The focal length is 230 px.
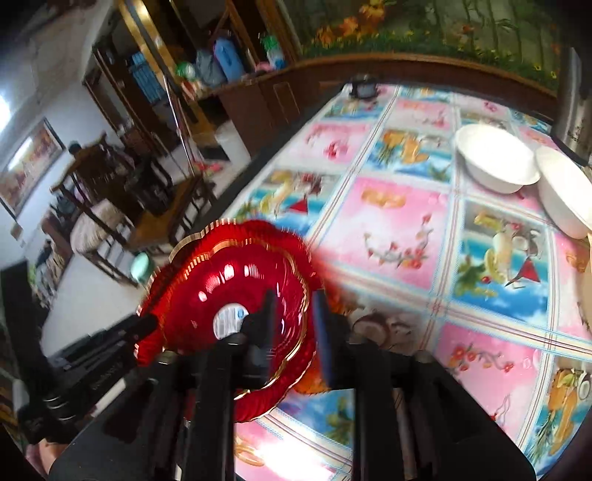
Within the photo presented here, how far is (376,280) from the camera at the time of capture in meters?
0.19

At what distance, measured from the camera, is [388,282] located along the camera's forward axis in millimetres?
188

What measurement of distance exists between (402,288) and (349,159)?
0.20 meters

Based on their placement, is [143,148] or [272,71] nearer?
[272,71]

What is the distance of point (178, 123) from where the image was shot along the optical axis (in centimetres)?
161.5

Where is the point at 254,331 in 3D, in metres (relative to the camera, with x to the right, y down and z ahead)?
(-0.016, 0.036, 0.086)

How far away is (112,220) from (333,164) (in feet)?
4.21

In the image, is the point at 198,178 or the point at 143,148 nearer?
the point at 198,178

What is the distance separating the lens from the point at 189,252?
24.0 cm

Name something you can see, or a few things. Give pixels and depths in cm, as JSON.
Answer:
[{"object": "gold-rimmed plate", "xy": [237, 281], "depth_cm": 22.8}, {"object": "floral fruit-print cloth", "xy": [400, 222], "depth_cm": 21.9}]

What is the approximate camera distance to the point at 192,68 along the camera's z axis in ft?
4.05

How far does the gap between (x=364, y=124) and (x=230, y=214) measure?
0.28 metres

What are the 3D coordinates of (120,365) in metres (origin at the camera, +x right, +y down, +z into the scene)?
(-0.109, 0.078, 0.097)

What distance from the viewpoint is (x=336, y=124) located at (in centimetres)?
38.2

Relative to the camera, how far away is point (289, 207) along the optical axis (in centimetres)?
28.4

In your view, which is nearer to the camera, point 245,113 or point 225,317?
point 225,317

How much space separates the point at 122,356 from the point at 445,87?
722mm

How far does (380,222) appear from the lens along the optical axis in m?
0.23
